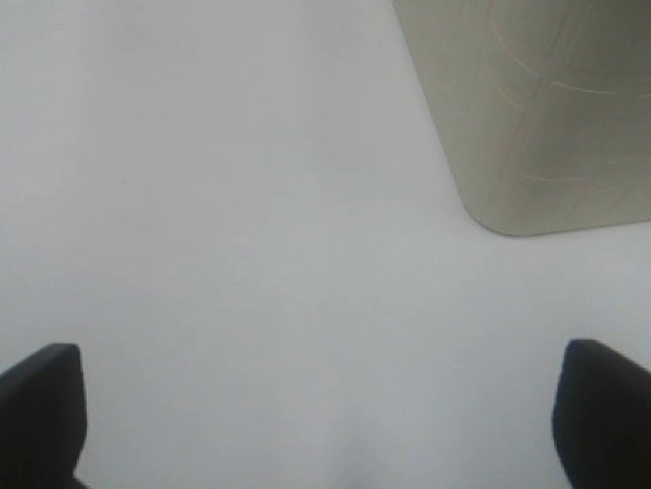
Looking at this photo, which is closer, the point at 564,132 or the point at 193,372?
the point at 564,132

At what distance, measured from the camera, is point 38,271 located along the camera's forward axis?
0.386 m

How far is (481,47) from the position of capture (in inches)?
12.69

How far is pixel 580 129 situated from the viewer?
300 mm

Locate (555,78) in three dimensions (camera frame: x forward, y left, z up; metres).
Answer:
(0.278, -0.100, 0.072)

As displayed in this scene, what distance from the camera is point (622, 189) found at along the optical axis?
0.355 m

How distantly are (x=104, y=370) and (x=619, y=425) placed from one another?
30.4 cm

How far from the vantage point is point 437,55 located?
0.408 meters

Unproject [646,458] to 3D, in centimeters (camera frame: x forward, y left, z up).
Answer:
(9.5, -4.7, -3.1)

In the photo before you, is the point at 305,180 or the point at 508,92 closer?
the point at 508,92

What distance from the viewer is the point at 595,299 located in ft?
1.229

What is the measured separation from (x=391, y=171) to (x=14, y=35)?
0.320 m

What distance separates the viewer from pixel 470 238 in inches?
15.65

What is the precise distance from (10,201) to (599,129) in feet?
1.154

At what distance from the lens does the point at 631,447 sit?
0.325 feet

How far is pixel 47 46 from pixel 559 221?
0.397 metres

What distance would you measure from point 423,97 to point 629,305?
0.197 meters

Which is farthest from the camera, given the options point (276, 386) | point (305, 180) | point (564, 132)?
point (305, 180)

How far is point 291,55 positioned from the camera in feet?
1.600

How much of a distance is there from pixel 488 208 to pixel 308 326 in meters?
0.128

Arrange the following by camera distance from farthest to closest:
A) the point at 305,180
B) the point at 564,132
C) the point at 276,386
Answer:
the point at 305,180
the point at 276,386
the point at 564,132

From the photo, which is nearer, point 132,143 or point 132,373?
point 132,373

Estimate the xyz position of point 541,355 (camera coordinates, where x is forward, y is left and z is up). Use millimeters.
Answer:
(356, -119, -61)
